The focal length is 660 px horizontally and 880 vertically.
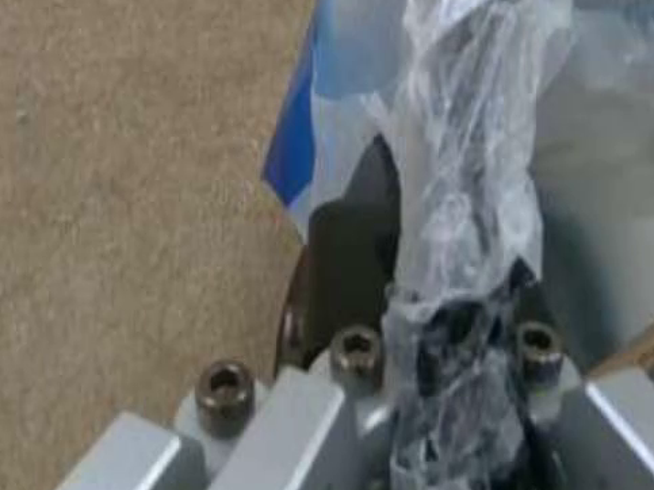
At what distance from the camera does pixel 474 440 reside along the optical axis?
0.332 ft

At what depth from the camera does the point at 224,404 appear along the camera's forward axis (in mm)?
97

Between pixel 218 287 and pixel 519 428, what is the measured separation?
1.032 ft

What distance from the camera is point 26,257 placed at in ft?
1.224

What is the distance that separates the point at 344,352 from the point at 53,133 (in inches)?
13.39

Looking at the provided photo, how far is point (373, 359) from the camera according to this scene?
10.0 centimetres

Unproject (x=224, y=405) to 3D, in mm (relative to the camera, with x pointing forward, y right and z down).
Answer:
(97, -15, 17)

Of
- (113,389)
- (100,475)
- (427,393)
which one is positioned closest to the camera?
(100,475)

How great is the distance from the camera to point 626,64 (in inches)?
8.49

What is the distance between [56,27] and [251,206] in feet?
0.484

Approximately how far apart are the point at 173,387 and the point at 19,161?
0.439ft

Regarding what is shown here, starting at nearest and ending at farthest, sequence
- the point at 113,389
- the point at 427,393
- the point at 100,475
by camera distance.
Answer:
the point at 100,475 → the point at 427,393 → the point at 113,389

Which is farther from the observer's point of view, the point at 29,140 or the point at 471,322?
the point at 29,140

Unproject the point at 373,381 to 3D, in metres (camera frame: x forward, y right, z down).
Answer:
(0.101, 0.007, 0.015)

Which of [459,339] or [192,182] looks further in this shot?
[192,182]

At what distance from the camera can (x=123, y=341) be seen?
379 millimetres

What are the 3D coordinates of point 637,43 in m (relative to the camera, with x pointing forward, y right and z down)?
(0.211, 0.103, -0.050)

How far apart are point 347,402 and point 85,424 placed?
1.017 feet

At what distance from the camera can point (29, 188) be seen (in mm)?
382

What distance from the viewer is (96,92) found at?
15.97 inches

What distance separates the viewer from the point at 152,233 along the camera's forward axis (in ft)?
1.300

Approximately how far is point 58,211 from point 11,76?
7.1cm

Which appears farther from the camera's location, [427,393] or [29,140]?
[29,140]
